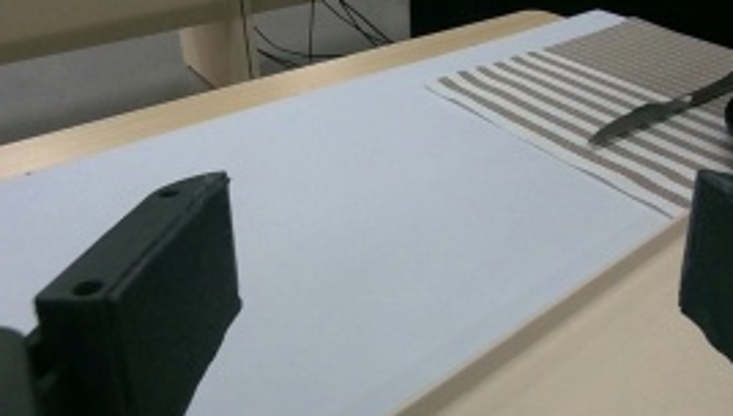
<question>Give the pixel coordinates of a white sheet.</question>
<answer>(354, 190)</answer>
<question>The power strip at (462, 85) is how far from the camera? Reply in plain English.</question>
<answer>I can't spot any power strip.</answer>
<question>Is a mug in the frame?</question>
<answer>No</answer>
